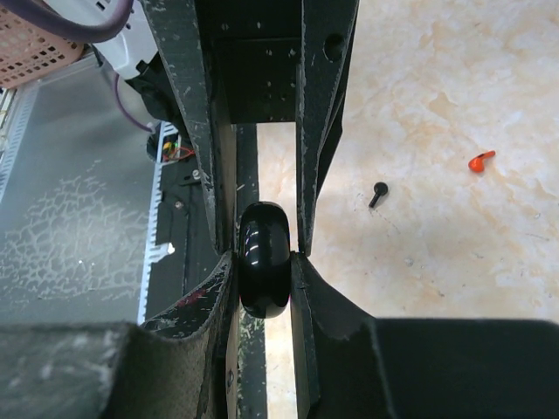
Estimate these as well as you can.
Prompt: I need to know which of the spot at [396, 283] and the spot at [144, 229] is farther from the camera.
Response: the spot at [144, 229]

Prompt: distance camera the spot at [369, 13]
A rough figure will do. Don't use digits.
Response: fifty-two centimetres

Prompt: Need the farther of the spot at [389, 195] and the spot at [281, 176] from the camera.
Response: the spot at [281, 176]

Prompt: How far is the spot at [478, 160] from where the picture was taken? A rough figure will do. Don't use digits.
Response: thirty-six centimetres

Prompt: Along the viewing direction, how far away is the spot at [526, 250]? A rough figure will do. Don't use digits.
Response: thirty-two centimetres

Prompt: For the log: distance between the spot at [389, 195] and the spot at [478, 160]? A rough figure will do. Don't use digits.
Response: ten centimetres

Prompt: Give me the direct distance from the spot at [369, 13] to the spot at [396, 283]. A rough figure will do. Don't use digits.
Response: forty-one centimetres

